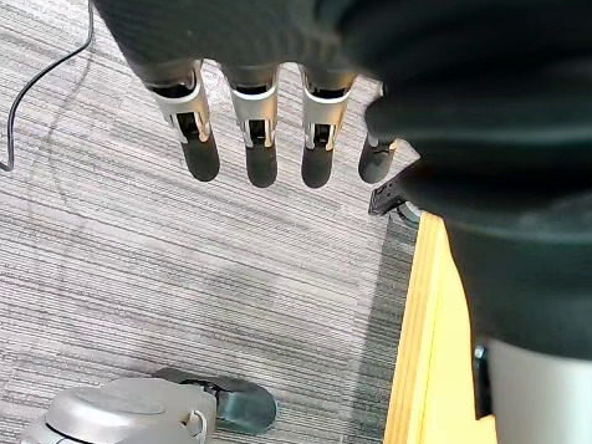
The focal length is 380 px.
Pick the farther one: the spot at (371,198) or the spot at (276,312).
The spot at (371,198), by depth.

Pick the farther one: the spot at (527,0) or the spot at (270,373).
The spot at (270,373), by depth.

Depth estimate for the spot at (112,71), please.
Estimated at 61.9 cm.

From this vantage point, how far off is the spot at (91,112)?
I'd estimate 59.2 cm.

